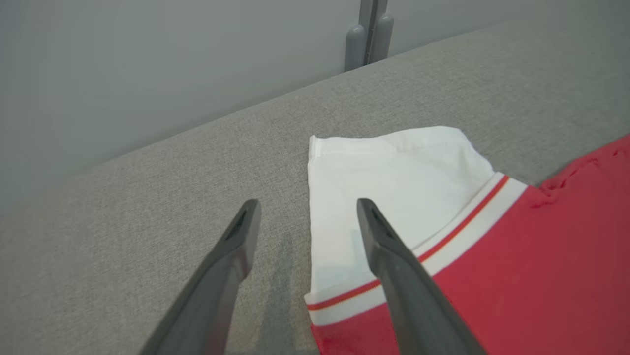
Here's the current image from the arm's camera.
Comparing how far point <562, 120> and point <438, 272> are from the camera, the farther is point <562, 120>.
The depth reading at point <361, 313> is 0.135 m.
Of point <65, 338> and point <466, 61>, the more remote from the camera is point <466, 61>.
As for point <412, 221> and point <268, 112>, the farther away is point <268, 112>.
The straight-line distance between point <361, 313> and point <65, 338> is 0.196 m.
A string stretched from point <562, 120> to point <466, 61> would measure 0.107 m.
